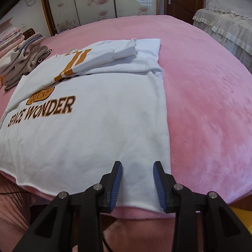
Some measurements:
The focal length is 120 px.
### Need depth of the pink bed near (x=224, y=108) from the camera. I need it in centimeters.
13.7 cm

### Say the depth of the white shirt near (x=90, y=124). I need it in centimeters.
14.8 cm

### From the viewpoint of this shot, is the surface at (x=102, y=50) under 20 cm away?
no

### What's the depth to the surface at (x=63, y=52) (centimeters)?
37.8 cm

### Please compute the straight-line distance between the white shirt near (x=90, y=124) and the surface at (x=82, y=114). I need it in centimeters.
2.3 cm

